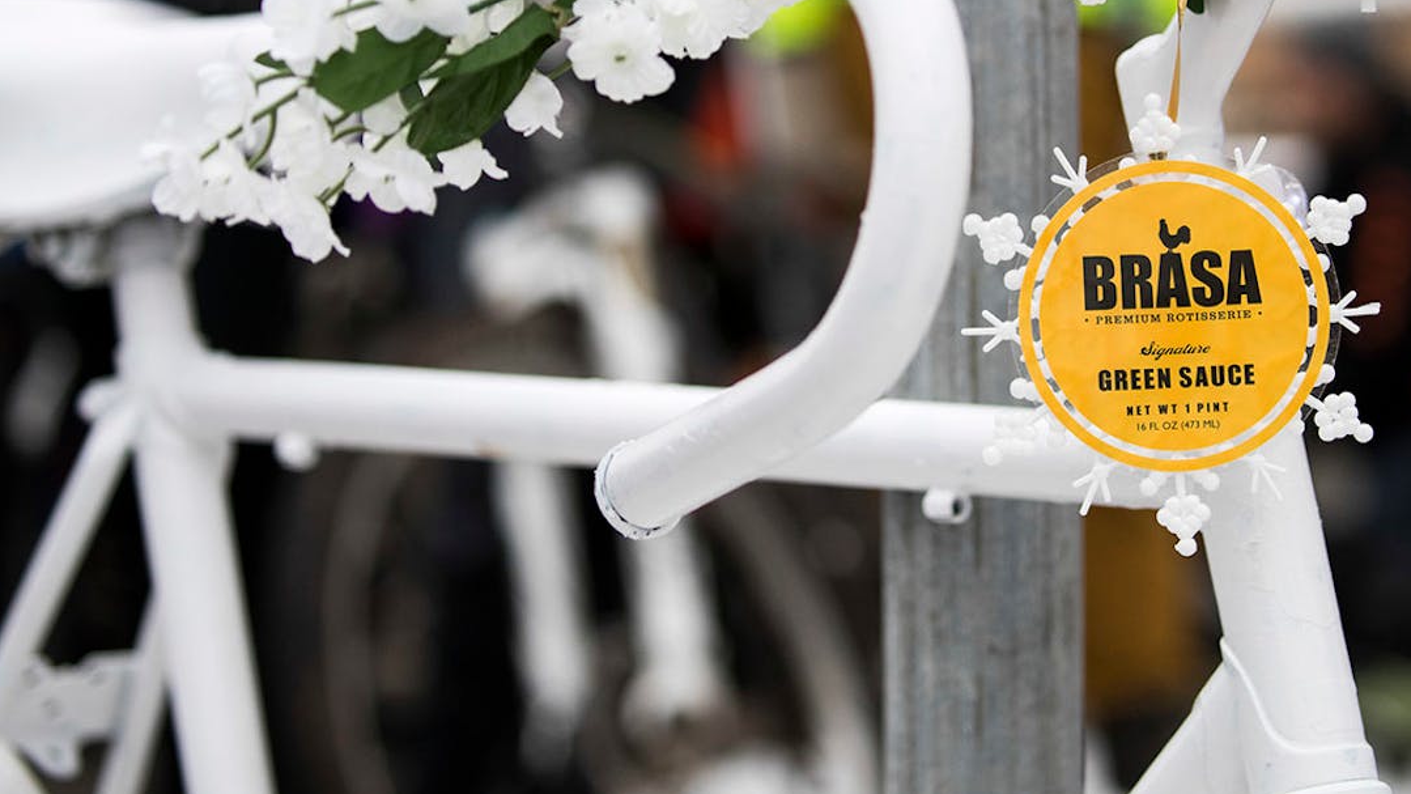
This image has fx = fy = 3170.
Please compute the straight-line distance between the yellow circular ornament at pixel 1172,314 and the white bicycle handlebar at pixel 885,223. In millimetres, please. about 118 millimetres
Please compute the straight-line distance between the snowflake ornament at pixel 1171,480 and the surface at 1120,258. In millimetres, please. about 89 millimetres
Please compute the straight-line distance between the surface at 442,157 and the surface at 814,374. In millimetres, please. about 174 millimetres
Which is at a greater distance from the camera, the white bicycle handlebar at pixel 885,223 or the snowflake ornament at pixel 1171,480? the snowflake ornament
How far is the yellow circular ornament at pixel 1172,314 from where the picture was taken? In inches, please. about 36.0 inches
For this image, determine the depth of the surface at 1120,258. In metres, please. about 0.913 metres
